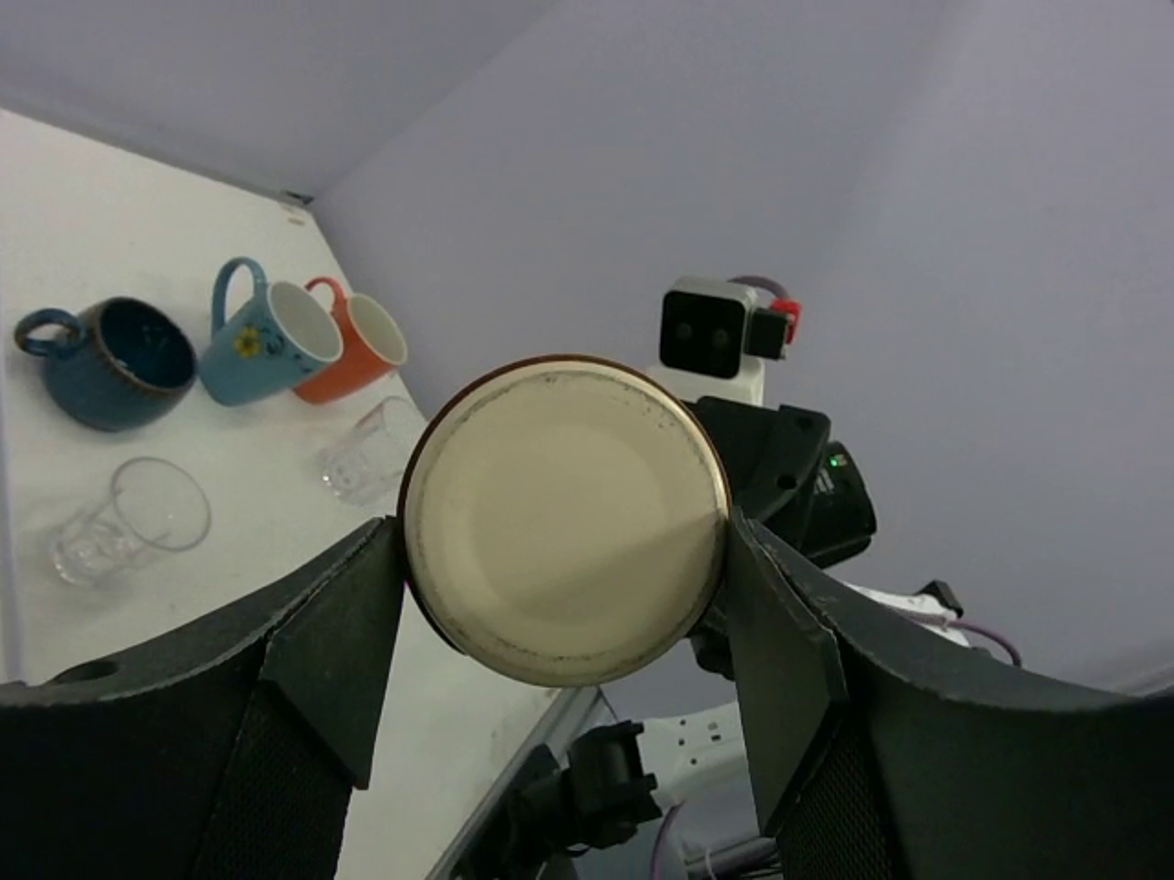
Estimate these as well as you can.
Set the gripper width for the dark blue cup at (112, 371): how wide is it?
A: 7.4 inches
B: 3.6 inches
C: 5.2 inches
B
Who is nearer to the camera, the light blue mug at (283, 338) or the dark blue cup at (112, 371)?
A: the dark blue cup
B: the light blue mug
A
